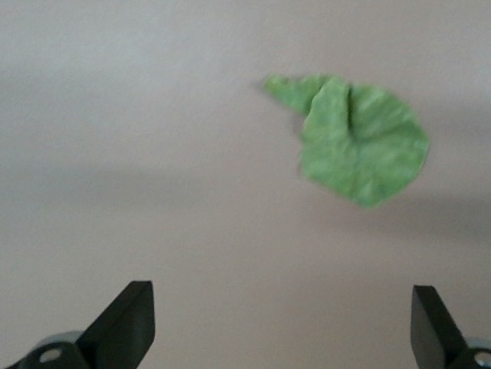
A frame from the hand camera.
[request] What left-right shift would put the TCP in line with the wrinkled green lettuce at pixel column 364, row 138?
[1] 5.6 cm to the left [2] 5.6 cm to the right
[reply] 2
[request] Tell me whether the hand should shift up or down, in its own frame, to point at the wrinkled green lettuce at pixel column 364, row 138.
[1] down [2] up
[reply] 2
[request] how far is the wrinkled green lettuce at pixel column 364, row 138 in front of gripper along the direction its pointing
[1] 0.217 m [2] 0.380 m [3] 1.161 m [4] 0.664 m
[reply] 1
